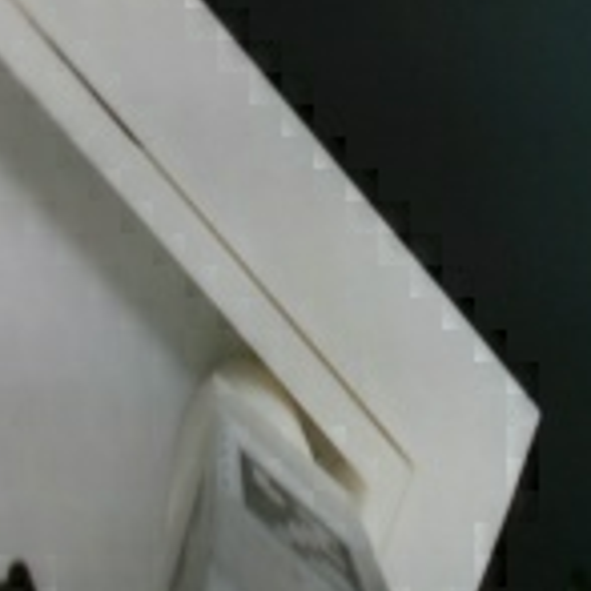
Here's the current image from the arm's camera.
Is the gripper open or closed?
Can't tell, as the gripper's jaws aren't clearly in view.

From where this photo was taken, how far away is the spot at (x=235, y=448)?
10.3 centimetres

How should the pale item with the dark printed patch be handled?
Grip it gently and lift it clear of the white edge beside it so it doesn't catch.

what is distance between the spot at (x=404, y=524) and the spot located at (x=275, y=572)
6.6 centimetres

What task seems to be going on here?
The camera seems to be looking into a white box-like space or drawer with a pale packaged item inside, but the exact task isn't clear.

